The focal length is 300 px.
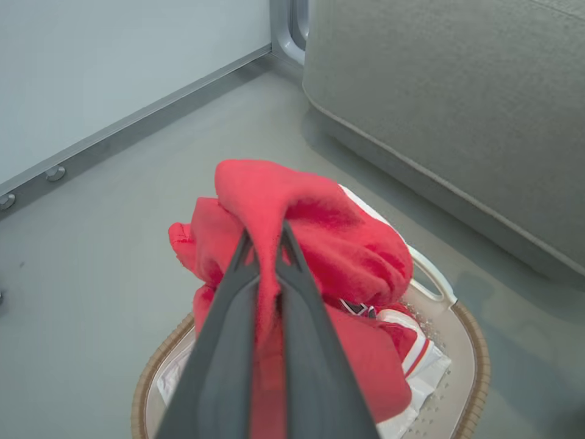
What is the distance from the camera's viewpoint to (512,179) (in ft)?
1.19

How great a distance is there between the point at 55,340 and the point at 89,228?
190 mm

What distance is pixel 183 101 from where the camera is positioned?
0.69 m

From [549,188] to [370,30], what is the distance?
0.27 m

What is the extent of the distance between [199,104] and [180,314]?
48.9 centimetres

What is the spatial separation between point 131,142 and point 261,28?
384mm

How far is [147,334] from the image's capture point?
41.0cm

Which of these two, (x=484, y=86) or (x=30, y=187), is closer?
(x=484, y=86)

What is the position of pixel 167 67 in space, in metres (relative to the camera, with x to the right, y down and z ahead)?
(-0.238, -0.292, 0.538)

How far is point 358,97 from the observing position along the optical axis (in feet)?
1.43

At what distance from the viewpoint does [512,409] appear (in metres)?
0.39

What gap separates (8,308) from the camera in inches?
16.18

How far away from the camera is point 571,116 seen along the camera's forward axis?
0.949ft

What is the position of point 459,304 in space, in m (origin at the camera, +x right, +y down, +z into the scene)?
(0.160, 0.081, 0.303)

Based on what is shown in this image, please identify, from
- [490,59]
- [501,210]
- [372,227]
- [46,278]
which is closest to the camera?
[372,227]

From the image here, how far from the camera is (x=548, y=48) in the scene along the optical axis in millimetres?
277

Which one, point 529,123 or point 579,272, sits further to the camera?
point 579,272

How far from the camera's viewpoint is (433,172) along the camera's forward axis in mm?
434

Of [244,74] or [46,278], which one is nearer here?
[46,278]

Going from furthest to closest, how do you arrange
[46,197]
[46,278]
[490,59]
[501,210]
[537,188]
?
1. [46,197]
2. [46,278]
3. [501,210]
4. [537,188]
5. [490,59]

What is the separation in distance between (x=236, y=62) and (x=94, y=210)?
438 mm

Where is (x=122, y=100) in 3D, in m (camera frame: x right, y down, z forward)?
(-0.313, -0.221, 0.511)

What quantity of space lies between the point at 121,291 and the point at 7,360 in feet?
0.60
